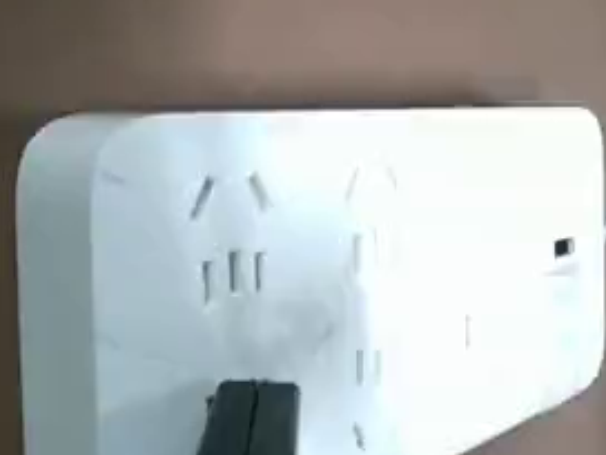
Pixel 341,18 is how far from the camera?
8.7 in.
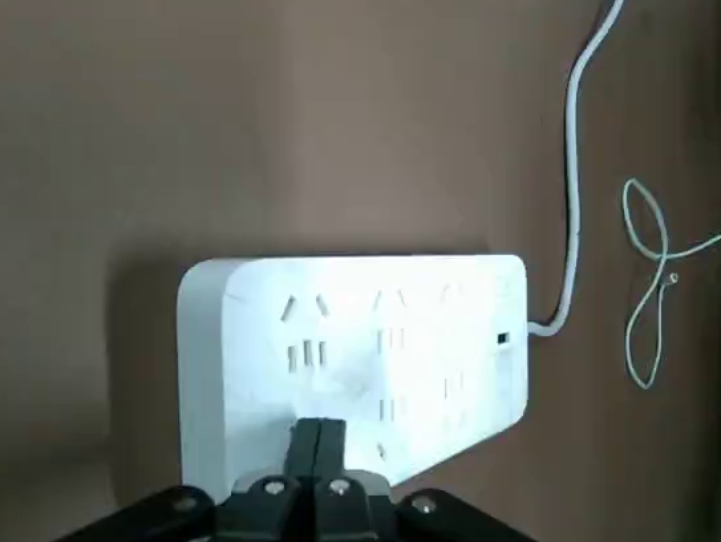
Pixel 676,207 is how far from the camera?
26.2 in.
